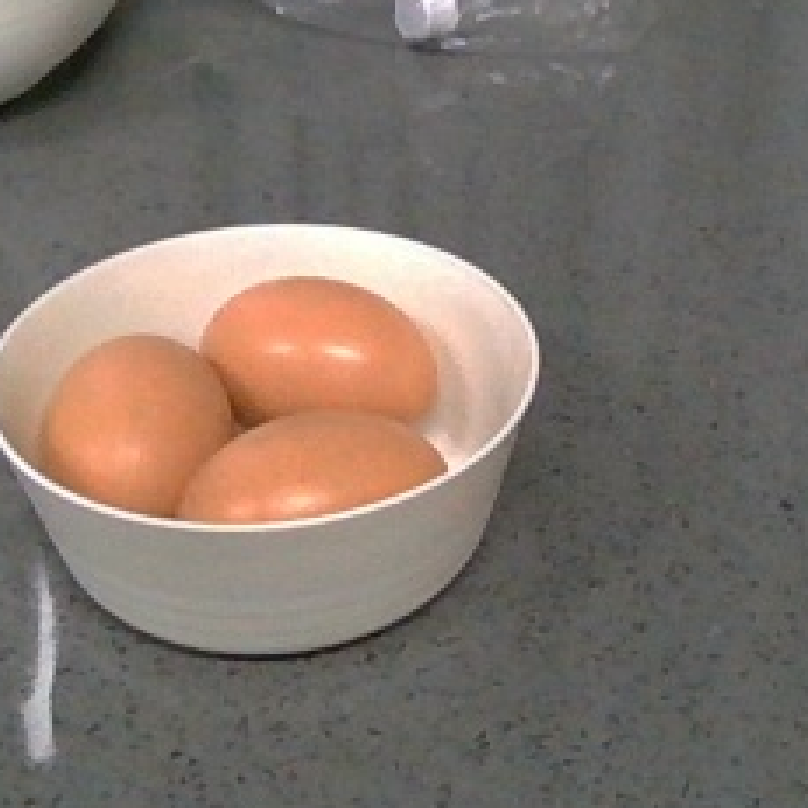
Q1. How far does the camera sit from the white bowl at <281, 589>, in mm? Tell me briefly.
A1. The white bowl at <281, 589> is at a depth of 263 mm.

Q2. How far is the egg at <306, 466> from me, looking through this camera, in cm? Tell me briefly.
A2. The depth of the egg at <306, 466> is 27.2 cm.

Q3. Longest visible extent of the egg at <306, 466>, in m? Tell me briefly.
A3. A ruler laid along the egg at <306, 466> would read about 0.048 m.

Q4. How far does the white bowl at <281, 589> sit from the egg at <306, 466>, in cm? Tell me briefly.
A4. The 3D distance between the egg at <306, 466> and the white bowl at <281, 589> comes to 2.4 cm.

